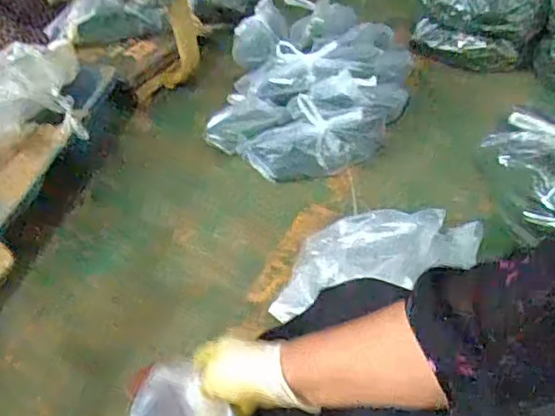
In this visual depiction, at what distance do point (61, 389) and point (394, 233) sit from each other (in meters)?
0.646

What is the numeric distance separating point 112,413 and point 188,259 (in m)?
0.310

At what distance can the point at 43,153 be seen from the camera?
1.311 meters

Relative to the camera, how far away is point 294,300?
100.1 cm

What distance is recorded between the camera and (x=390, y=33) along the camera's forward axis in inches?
65.95

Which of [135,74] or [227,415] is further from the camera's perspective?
[135,74]

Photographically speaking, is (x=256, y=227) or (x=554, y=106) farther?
(x=554, y=106)

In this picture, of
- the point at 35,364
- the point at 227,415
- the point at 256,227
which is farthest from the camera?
the point at 256,227

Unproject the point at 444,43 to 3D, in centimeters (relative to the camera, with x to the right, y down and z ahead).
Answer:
(48.4, -47.7, 166.9)

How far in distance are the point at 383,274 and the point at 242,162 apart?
483 millimetres

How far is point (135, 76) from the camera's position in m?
1.584

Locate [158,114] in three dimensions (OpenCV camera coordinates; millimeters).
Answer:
(-315, -249, 1601)

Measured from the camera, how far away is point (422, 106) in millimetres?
1567

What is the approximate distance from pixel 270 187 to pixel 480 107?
26.67 inches

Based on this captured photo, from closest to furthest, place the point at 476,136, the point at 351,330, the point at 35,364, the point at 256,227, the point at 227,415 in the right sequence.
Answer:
the point at 351,330 → the point at 227,415 → the point at 35,364 → the point at 256,227 → the point at 476,136

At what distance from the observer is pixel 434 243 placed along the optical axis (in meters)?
1.024

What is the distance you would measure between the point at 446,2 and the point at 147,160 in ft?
3.090

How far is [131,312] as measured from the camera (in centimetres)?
116.8

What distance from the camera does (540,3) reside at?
1525 millimetres

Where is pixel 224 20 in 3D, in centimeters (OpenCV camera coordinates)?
(-15.3, -55.2, 175.6)

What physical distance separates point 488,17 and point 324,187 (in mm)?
740

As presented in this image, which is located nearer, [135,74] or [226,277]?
[226,277]

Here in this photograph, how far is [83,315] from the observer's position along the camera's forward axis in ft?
3.801
